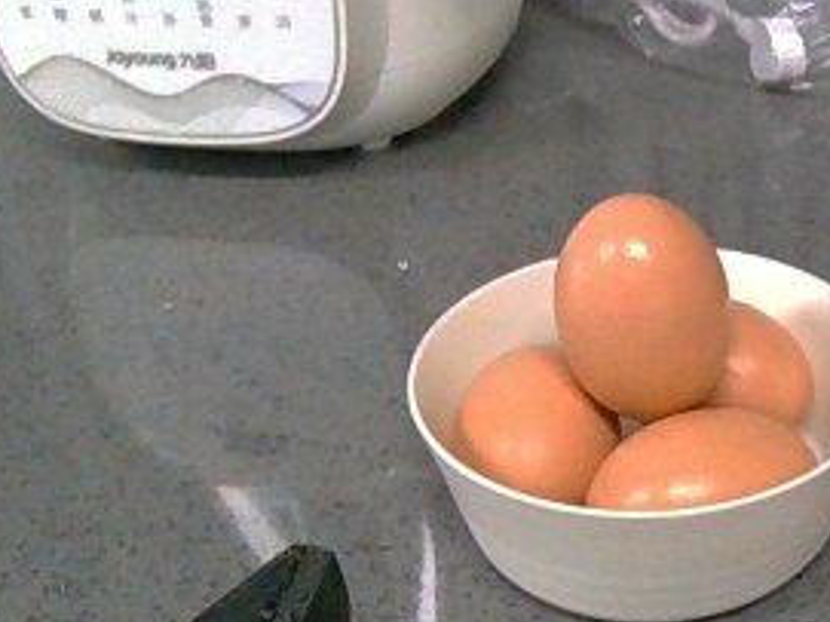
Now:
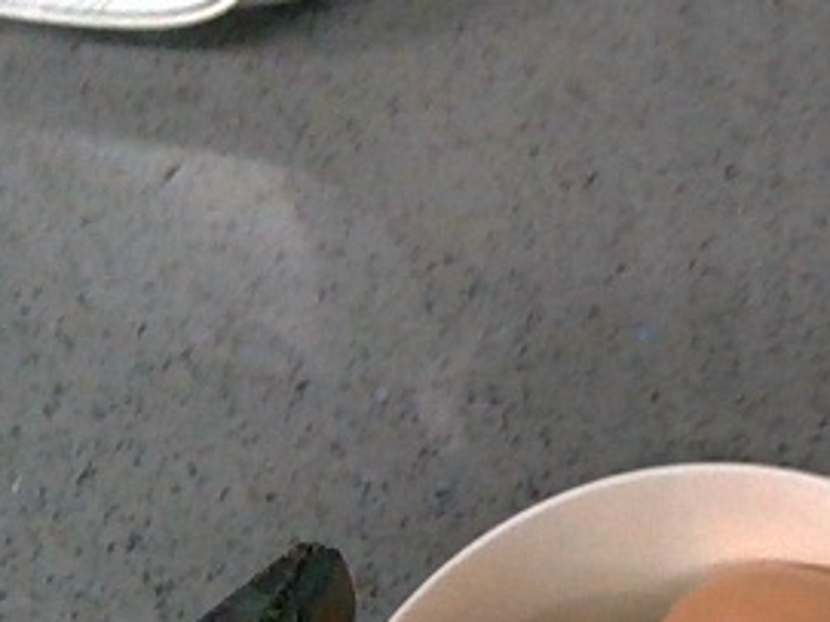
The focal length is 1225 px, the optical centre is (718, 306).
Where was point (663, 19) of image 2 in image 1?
[590, 160]
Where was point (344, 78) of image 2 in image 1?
[377, 188]
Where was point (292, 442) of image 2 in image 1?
[359, 337]
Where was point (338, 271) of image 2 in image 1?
[382, 267]
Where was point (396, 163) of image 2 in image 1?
[417, 223]
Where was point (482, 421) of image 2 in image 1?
hidden
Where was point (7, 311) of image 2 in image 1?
[152, 292]
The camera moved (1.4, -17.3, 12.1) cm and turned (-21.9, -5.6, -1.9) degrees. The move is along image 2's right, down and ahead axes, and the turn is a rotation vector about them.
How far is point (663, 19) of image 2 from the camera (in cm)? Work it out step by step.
Match in image 1: (590, 160)
Lens distortion: small
Corrected for the turn = (590, 160) rotated by (21.9, 5.6, 1.9) degrees = (717, -365)
Shift in y = -365 − 19 = -384 px
Pixels from centre = -365 − 306 = -671 px
Depth = (focal length × move down − pixels from centre × move ahead) ÷ shift = (1225 × (-17.3) − (-671) × 12.1) ÷ (-384) = (-21192.5 − (-8119.1)) ÷ (-384) = -13073.4 ÷ (-384) = 34.0 cm
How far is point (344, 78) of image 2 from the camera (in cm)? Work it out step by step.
Match in image 1: (377, 188)
Lens distortion: small
Corrected for the turn = (377, 188) rotated by (21.9, 5.6, 1.9) degrees = (484, -331)
Shift in y = -331 − 78 = -409 px
Pixels from centre = -331 − 306 = -637 px
Depth = (focal length × move down − pixels from centre × move ahead) ÷ shift = (1225 × (-17.3) − (-637) × 12.1) ÷ (-409) = (-21192.5 − (-7707.7)) ÷ (-409) = -13484.8 ÷ (-409) = 33.0 cm
